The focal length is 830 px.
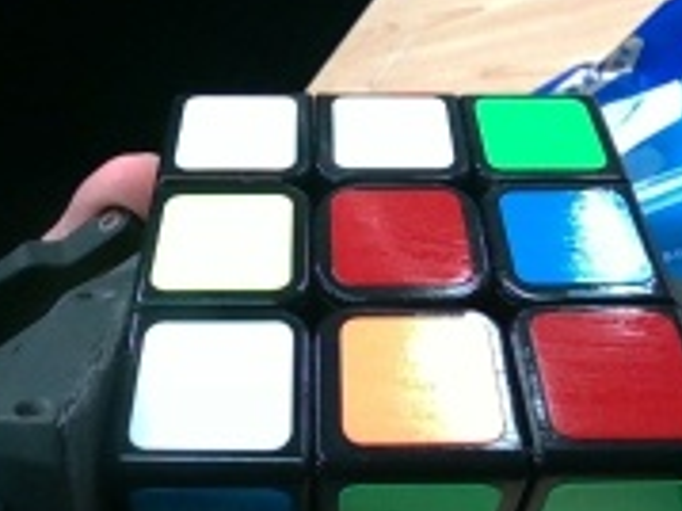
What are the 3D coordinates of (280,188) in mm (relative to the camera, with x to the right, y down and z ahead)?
(-7, -7, 93)

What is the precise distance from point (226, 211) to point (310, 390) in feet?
0.079

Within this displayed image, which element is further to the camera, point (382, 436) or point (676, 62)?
point (676, 62)

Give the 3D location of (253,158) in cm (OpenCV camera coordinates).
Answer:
(-1.0, -1.1, 9.7)

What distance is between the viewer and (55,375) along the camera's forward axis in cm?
7.2

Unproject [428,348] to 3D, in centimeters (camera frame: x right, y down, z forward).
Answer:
(0.8, 0.9, 8.0)

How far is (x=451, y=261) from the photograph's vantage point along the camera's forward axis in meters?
0.087

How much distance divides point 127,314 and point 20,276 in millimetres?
77

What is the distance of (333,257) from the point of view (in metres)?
0.087

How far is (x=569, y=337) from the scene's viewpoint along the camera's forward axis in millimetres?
82

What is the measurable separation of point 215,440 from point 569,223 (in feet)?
0.149

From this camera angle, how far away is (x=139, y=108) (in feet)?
3.517

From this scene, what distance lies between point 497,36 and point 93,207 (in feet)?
0.995

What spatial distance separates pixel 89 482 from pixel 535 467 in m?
0.039

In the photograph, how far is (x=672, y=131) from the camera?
9.14 inches

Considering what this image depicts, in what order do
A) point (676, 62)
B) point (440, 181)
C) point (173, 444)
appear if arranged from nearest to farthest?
point (173, 444) → point (440, 181) → point (676, 62)

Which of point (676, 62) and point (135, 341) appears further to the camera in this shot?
point (676, 62)

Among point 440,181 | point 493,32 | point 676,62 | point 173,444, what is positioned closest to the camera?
point 173,444

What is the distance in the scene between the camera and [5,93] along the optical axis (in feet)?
3.205

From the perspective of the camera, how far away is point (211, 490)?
73 millimetres

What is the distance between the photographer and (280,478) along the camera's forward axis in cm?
7.2
